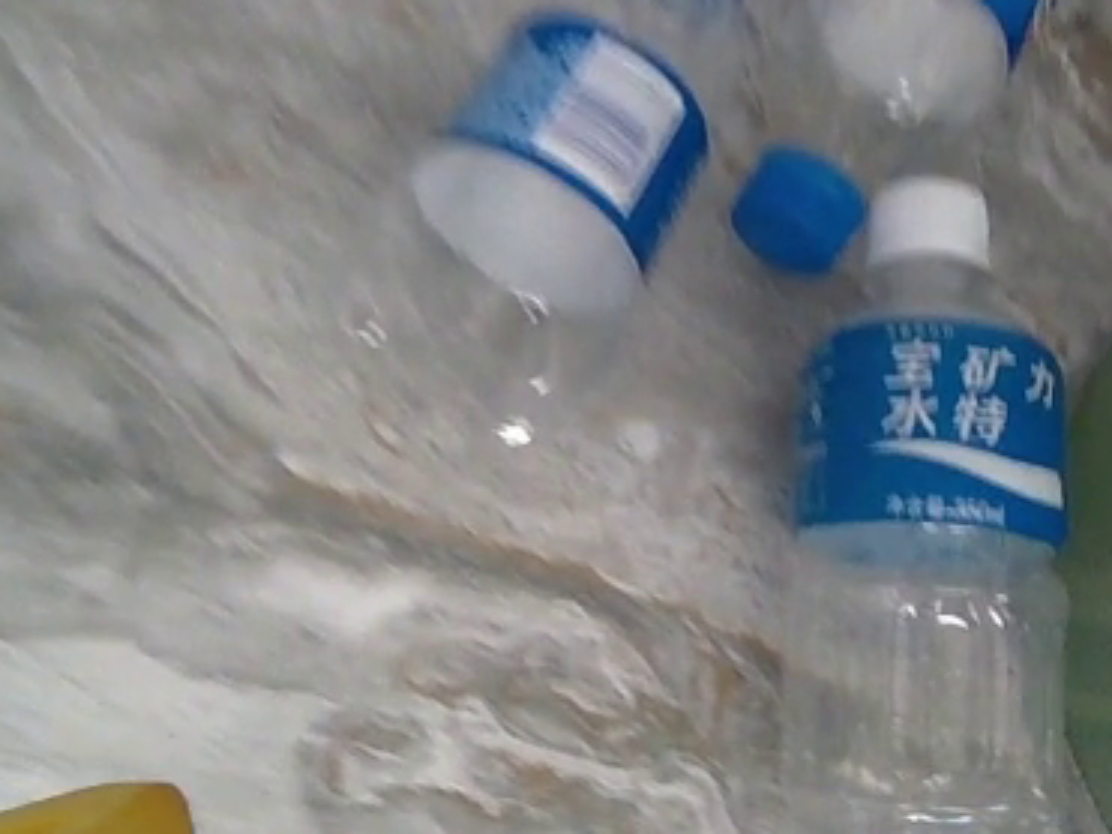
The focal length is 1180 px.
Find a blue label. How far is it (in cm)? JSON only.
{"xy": [573, 100], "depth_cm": 25.5}
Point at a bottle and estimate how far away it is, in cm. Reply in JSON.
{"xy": [921, 709], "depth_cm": 24.1}
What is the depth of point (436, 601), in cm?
27.2
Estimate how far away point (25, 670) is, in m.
0.245
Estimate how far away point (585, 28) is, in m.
0.262
